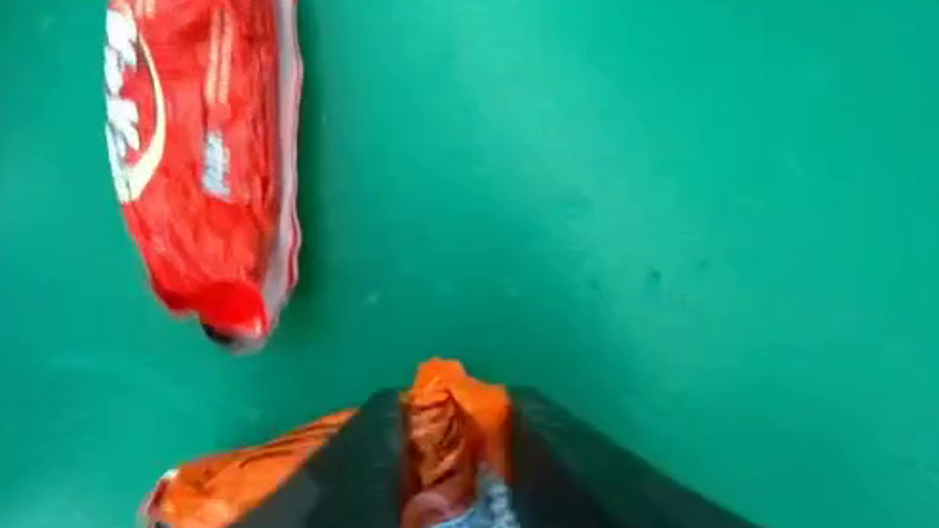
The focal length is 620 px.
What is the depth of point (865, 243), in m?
0.11
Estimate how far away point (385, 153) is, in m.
0.12
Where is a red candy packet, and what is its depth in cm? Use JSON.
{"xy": [200, 29], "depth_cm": 10.6}
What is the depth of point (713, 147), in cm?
11.0
